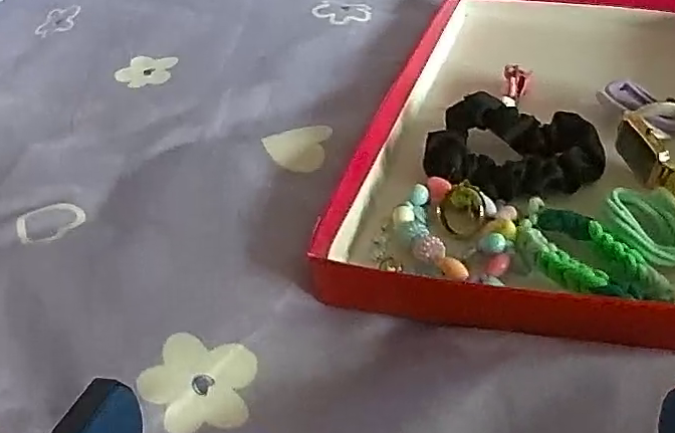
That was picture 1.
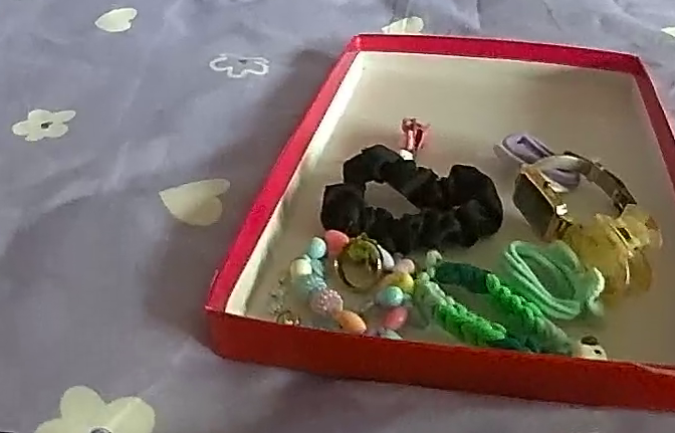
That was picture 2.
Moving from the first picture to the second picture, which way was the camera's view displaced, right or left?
right

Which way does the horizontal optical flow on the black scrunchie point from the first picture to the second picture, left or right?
left

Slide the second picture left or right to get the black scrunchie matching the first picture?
right

